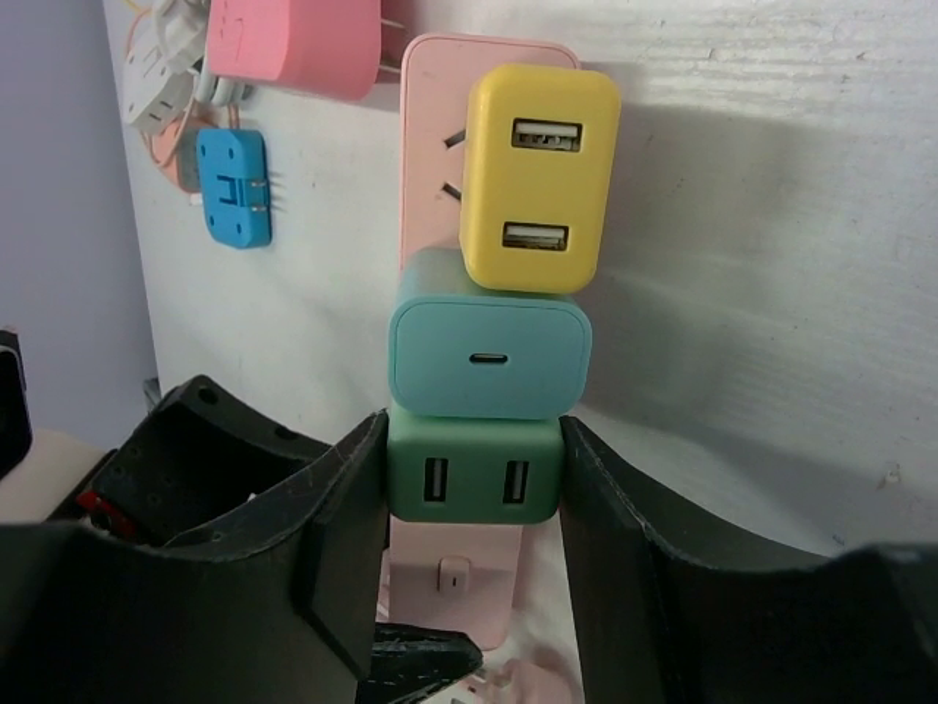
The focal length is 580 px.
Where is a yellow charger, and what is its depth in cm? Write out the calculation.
Pixel: (543, 125)
Endpoints: (525, 290), (548, 67)
Span in the image = √((548 − 525)² + (290 − 67)²) = 224 px
Real span ≈ 4.0 cm
Distance from the camera = focal length × real span / span in the image = 580 × 4.0 / 224 = 10.4 cm
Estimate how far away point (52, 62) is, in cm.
51.0
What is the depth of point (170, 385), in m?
0.605
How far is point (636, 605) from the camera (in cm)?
7.2
